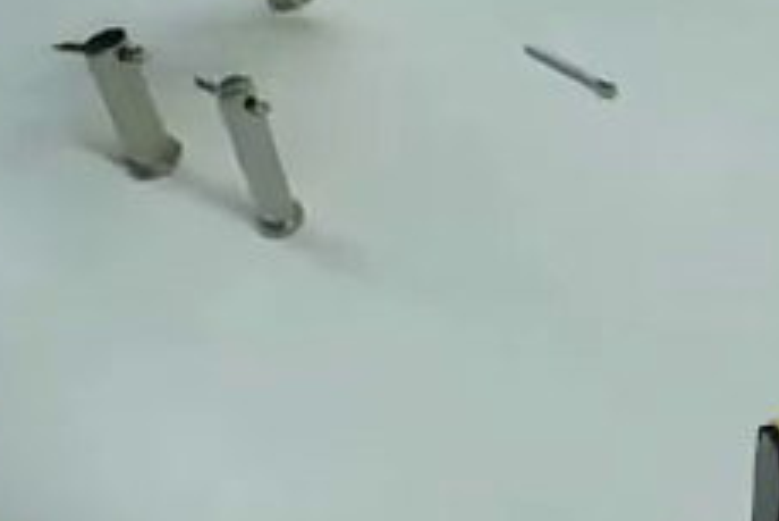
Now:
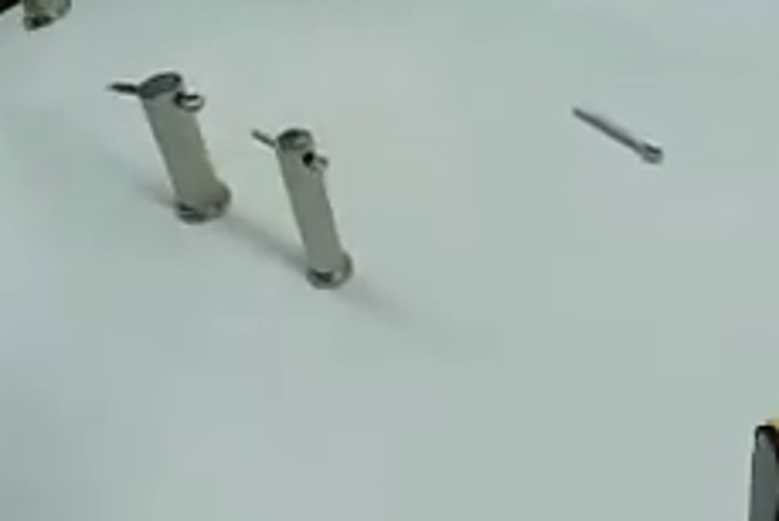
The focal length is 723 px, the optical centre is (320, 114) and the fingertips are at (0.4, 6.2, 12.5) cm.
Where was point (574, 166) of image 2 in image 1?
[530, 107]
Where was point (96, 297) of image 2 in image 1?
[52, 261]
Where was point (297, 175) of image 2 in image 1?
[241, 122]
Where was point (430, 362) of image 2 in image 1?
[385, 310]
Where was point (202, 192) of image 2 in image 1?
[152, 148]
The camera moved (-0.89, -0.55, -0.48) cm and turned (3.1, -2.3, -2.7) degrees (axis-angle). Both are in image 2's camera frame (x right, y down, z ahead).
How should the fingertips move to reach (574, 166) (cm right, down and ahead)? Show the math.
In image 1: (530, 107)
Lens distortion: too large to triangulate
Estimated depth ~ 29.7 cm
Right of the camera ~ 10.9 cm
Down from the camera ~ 2.2 cm
From the fingertips = (right, down, depth) - fingertips = (10.9, 2.2, 29.7) - (0.4, 6.2, 12.5) = (10.5, -4.0, 17.2) cm
Between the fingers? no
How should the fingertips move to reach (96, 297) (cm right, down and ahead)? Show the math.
In image 1: (52, 261)
Lens distortion: too large to triangulate
Estimated depth ~ 28.3 cm
Right of the camera ~ -9.3 cm
Down from the camera ~ 7.6 cm
From the fingertips = (right, down, depth) - fingertips = (-9.3, 7.6, 28.3) - (0.4, 6.2, 12.5) = (-9.7, 1.4, 15.8) cm
Between the fingers? no
